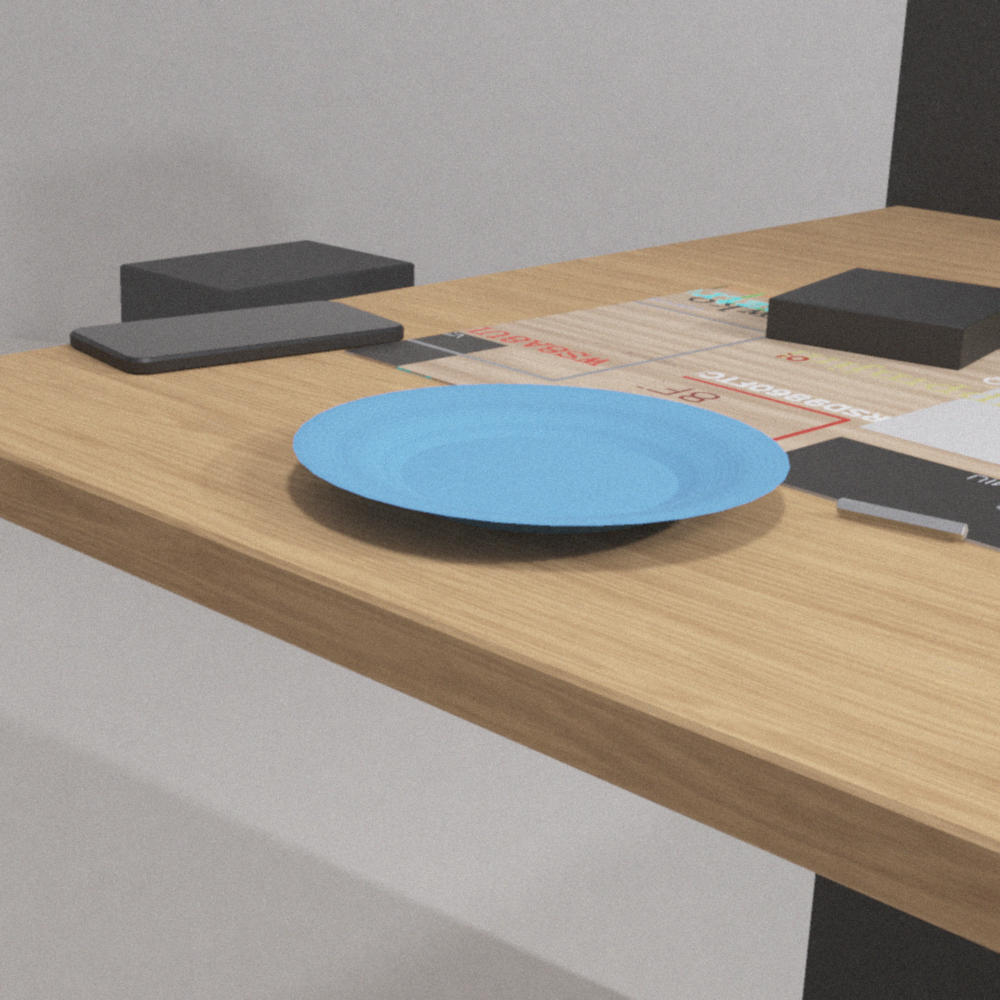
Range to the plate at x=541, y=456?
around 27.2 inches
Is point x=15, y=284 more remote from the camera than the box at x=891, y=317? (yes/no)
yes
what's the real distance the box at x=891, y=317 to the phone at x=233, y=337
around 12.7 inches
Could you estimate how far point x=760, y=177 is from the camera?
around 152.0 inches
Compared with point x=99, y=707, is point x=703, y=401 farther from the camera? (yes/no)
no
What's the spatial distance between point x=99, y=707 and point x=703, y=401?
around 68.8 inches
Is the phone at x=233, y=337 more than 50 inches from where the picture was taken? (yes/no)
no
